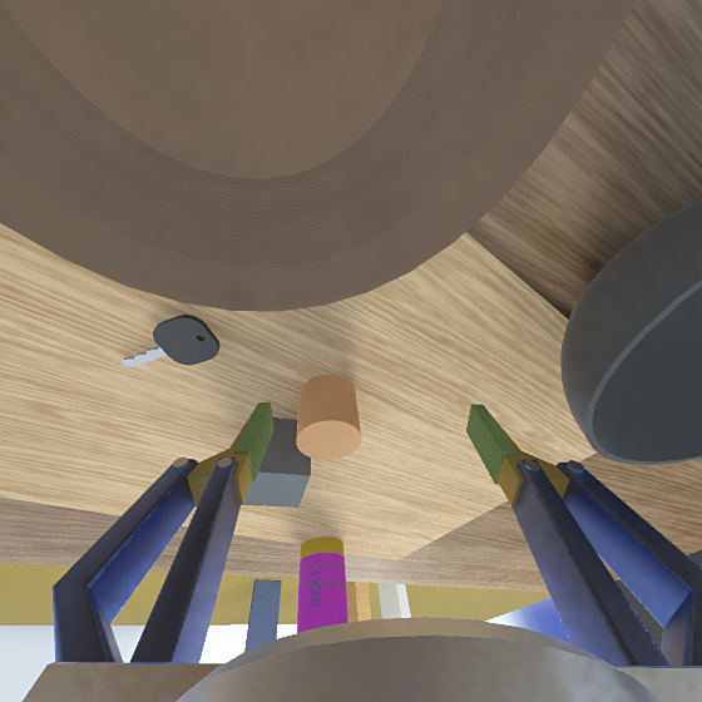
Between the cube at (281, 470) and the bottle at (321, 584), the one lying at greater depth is the bottle.
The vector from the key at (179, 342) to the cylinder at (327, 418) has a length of 3.4 inches.
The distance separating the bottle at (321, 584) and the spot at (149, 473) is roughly 7.7 inches.
